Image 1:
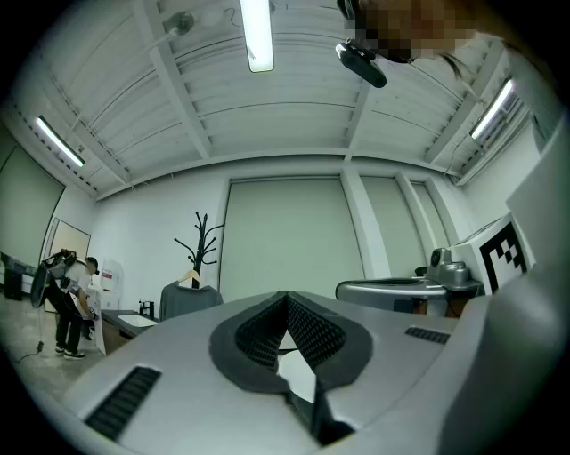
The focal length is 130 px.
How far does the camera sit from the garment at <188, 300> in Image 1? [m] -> Close to 0.70 m.
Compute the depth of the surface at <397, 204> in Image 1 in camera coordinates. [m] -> About 1.64 m from the camera.
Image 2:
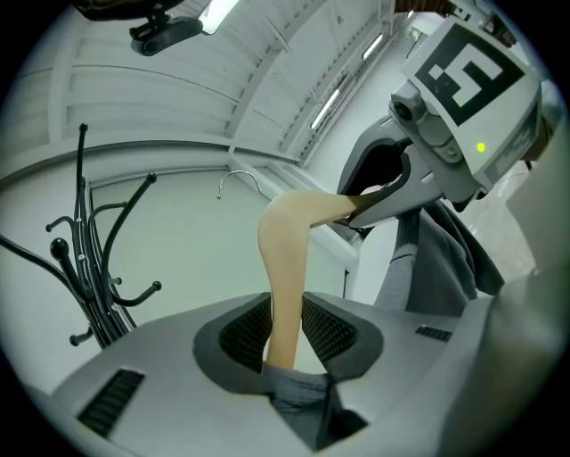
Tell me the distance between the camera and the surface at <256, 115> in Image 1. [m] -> About 1.30 m.
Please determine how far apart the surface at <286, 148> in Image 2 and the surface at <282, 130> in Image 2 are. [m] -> approx 0.50 m
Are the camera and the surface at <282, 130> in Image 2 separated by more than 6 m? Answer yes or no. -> no
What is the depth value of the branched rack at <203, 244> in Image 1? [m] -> That's 0.96 m.
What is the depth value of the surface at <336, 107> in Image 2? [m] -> I'd estimate 3.17 m.
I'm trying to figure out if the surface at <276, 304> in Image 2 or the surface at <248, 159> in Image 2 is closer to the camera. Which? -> The closer one is the surface at <276, 304> in Image 2.
